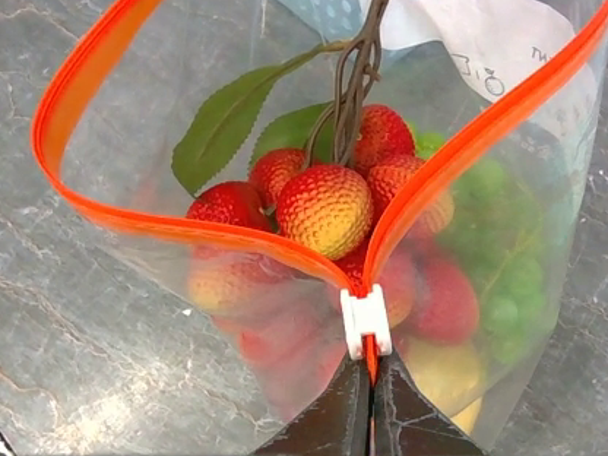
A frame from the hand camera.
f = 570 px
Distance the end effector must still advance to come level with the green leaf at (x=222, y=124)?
roughly 4.7 in

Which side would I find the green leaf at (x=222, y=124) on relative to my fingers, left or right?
left

